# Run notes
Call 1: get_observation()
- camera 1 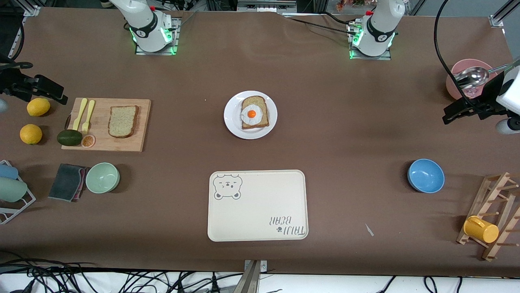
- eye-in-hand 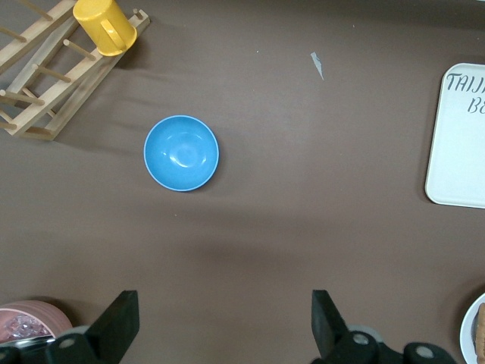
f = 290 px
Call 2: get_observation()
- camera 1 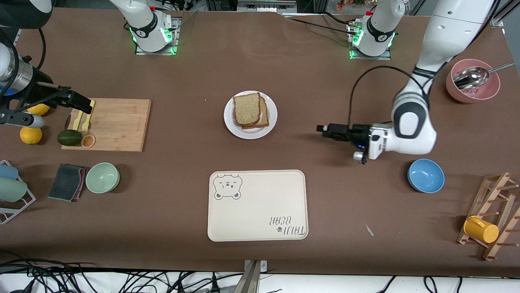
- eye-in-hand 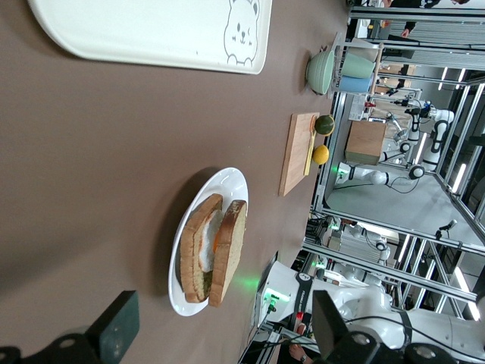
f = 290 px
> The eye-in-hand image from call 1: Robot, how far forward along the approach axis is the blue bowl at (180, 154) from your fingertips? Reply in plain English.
Estimated 0.404 m.
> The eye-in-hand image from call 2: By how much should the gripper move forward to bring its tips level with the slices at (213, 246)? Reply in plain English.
About 0.239 m, forward only.
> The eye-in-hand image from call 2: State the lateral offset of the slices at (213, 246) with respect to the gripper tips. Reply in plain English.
I'd say 0.034 m left.
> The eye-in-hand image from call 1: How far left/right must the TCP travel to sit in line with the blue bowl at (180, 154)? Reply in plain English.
Should be 0.113 m left.
